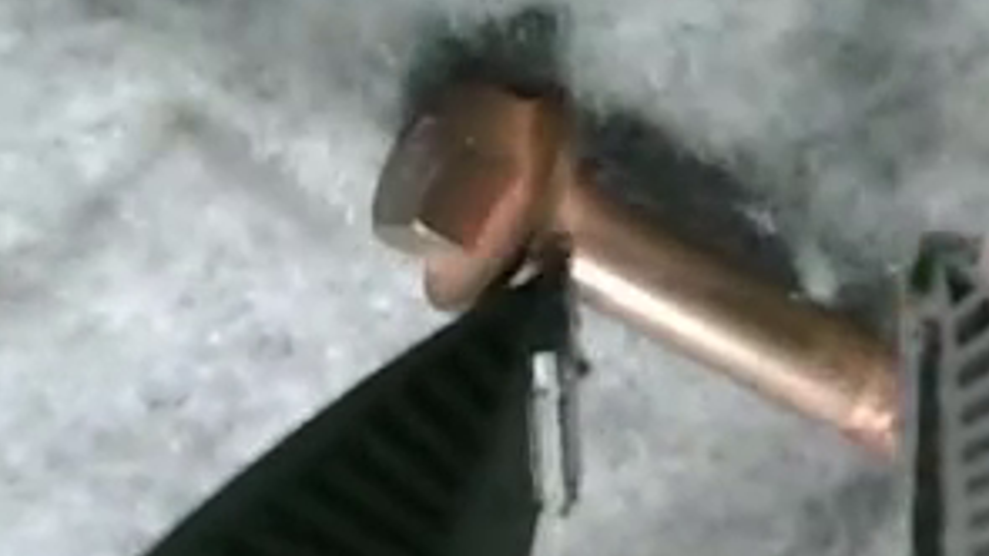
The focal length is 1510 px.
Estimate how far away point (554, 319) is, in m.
0.12
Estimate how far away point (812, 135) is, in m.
0.13
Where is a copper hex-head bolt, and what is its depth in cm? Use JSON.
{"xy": [484, 189], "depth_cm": 12.3}
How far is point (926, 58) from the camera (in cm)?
13.2
